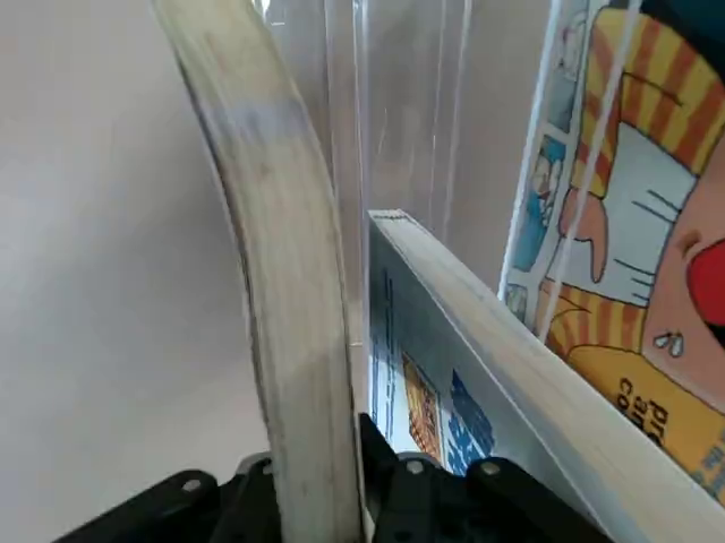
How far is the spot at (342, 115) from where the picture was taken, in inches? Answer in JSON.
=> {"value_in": 11.6}
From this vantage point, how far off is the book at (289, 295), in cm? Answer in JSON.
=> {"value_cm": 8.8}
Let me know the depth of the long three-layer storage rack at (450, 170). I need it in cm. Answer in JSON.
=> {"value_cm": 32.2}
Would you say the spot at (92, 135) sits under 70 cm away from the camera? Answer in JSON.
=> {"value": true}
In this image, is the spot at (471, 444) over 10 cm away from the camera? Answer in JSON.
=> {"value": true}
